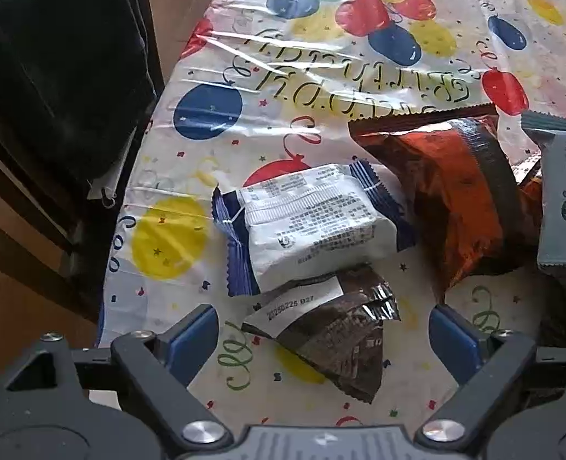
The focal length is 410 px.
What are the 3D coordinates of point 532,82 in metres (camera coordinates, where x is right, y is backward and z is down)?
(0.194, -0.264, -0.115)

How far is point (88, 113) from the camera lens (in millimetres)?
449

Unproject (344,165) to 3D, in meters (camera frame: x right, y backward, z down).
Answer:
(0.032, -0.216, -0.035)

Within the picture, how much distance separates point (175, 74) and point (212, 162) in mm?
75

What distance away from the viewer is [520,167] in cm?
19.5

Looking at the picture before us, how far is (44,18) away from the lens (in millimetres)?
343

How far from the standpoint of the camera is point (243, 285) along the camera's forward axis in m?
0.156

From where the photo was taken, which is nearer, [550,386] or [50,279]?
[550,386]

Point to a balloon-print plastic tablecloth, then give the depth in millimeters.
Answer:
(384, 78), 248 millimeters

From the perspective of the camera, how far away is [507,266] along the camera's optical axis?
0.165 meters

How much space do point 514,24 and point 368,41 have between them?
0.545 ft

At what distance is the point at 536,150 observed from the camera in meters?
0.231

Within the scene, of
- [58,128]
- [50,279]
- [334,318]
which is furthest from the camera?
[50,279]

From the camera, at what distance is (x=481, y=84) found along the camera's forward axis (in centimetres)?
25.6

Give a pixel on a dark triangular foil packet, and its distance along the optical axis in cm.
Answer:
(335, 336), 14.7 cm

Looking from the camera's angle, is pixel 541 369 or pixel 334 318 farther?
pixel 334 318

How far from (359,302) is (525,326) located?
0.346ft

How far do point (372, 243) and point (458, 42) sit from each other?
0.699 feet

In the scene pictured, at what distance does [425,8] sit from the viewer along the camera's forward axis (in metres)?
0.293
